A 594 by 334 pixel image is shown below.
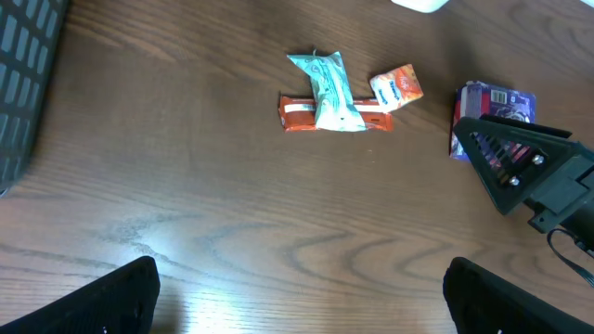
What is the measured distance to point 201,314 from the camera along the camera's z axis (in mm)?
385

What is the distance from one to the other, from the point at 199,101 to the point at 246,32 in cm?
11.3

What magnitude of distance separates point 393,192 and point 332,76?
0.684ft

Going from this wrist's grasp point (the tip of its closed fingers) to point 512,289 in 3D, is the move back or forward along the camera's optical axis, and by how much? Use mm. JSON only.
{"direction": "back", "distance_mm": 25}

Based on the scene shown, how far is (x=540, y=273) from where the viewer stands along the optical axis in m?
0.586

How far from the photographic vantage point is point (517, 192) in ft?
0.721

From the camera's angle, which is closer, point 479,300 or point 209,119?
point 479,300

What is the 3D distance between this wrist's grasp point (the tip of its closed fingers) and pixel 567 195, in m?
0.226

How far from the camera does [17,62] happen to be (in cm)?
25.1

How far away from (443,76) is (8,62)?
547 millimetres

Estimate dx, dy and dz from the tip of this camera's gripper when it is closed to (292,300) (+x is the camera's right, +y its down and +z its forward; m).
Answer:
(-0.008, 0.153, 0.329)

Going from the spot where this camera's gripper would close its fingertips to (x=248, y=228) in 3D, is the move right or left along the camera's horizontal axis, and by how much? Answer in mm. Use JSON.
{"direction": "left", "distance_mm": 67}

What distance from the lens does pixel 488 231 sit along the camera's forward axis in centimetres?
54.0

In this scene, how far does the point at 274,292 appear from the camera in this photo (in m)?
0.415

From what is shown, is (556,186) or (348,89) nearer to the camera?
(556,186)

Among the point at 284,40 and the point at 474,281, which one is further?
the point at 284,40

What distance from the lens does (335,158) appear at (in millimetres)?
442

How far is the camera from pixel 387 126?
1.471 feet

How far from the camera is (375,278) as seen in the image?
46.7 centimetres

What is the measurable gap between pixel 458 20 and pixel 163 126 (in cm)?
50.4

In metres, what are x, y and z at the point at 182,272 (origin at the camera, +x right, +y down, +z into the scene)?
(-0.147, 0.131, 0.377)

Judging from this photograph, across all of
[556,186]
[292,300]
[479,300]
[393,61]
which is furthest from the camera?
[393,61]

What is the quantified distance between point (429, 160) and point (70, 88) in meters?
0.505

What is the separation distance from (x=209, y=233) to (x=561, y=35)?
0.759m

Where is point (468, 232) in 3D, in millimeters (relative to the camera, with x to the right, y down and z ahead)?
(297, 113, 525)

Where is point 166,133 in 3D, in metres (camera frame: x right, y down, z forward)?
(-0.163, -0.043, 0.370)

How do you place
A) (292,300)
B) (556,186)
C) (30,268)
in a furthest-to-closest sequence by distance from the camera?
(292,300) → (30,268) → (556,186)
